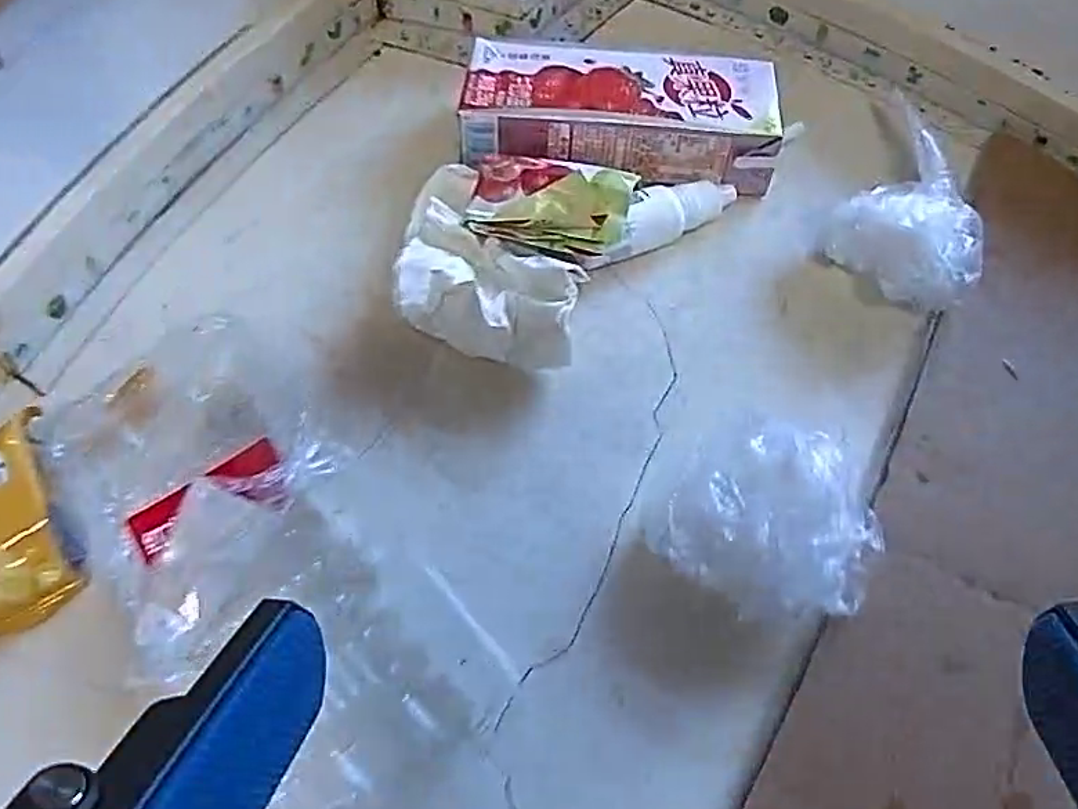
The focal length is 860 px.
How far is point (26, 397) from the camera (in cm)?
28.2
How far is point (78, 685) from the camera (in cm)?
23.2
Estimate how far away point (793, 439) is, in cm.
27.2
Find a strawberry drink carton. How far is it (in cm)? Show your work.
Location: (670, 118)
Opposite edges: (462, 94), (783, 130)
Span in pixels = √((783 − 462)² + (130 − 94)²) = 323 px
True span ≈ 13.5 cm
Distance from the camera = focal length × true span / span in pixels = 860 × 13.5 / 323 = 35.9 cm
